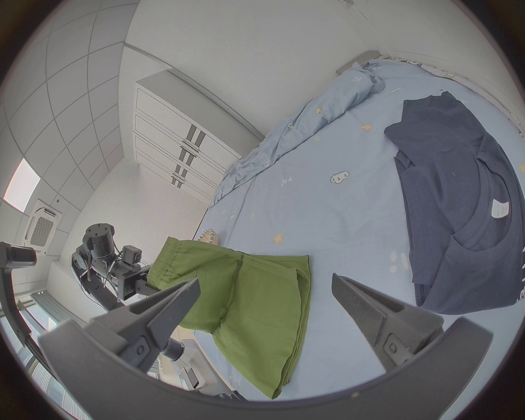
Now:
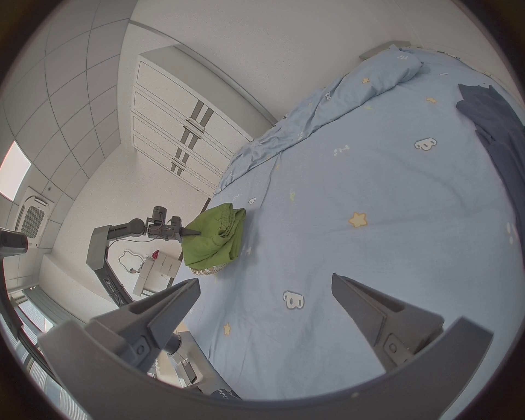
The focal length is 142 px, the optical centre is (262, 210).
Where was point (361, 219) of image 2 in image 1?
[280, 238]
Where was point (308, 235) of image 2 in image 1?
[253, 246]
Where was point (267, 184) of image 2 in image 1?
[241, 205]
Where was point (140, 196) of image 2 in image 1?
[143, 207]
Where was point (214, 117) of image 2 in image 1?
[207, 139]
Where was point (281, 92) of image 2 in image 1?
[266, 111]
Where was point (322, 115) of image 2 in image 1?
[284, 145]
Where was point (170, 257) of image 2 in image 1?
hidden
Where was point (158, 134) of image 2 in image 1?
[159, 152]
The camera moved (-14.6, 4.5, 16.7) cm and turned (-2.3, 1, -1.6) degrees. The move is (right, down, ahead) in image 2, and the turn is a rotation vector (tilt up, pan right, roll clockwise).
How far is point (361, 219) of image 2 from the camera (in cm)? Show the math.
In image 1: (280, 238)
Lens distortion: too large to triangulate
Depth ≈ 23.5 cm
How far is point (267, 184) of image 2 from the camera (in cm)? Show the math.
In image 1: (241, 205)
Lens distortion: small
Without the rotation = (241, 205) rotated by (2.3, -1, 1.6) degrees = (239, 199)
Disparity in x = 239 − 267 = -28 px
Pixels from centre = 239 − 262 = -23 px
Depth = (focal length × move right − pixels from centre × move ahead) / disparity = (142 × (-14.6) − (-23) × 16.7) / (-28) = (-2073.2 − (-384.1)) / (-28) = -1689.1 / (-28) = 60.3 cm
